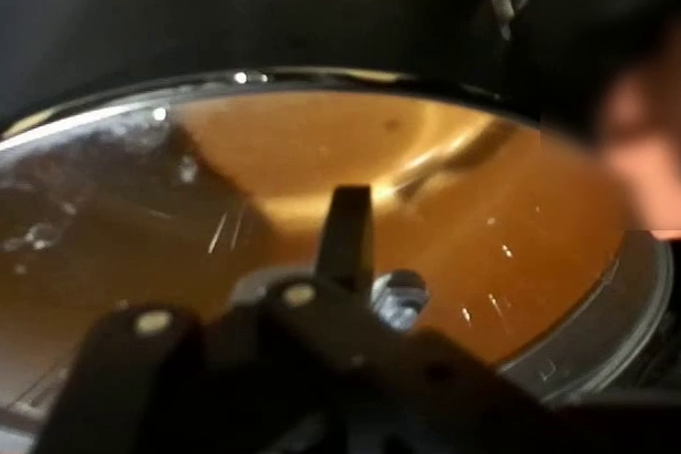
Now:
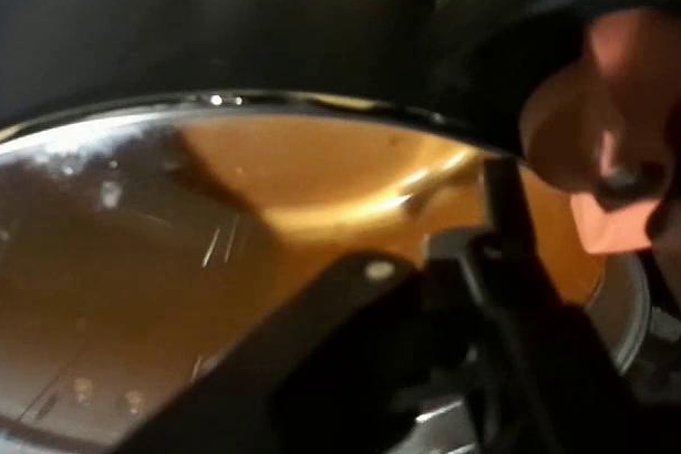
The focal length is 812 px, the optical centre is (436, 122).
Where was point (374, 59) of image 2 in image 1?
[410, 41]
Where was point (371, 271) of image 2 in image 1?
on the gripper
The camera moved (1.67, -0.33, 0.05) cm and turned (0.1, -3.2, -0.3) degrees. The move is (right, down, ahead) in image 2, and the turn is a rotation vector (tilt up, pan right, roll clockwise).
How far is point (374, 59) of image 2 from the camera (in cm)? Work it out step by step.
Match in image 1: (410, 41)
Lens distortion: small
Corrected for the turn = (410, 41) rotated by (-0.1, 3.2, 0.3) degrees = (456, 42)
Disparity in x = 456 - 374 = 82 px
Pixels from centre = 456 - 436 = 20 px
Depth = (focal length * move right - pixels from centre * move ahead) / disparity = (812 * 1.67 - 20 * 0.05) / 82 = (1356.04 - 1) / 82 = 1355.04 / 82 = 16.5 cm
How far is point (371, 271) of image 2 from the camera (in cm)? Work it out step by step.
Match in image 1: it moves with the camera, so can't triangulate
Depth: about 11.9 cm
